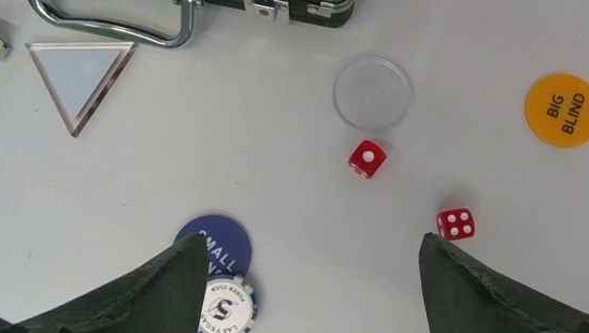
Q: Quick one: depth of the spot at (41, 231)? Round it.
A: Its depth is about 29 centimeters.
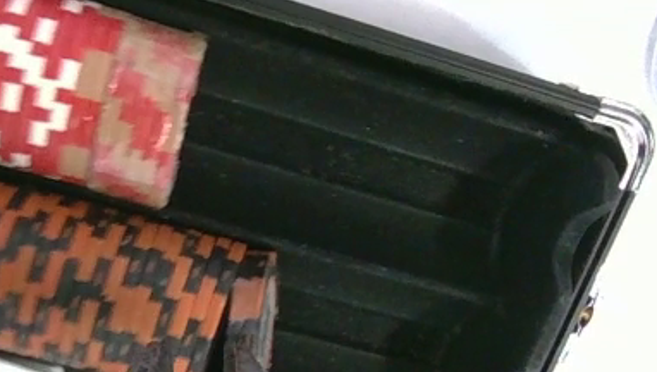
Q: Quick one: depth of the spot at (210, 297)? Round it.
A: Its depth is about 17 centimeters.
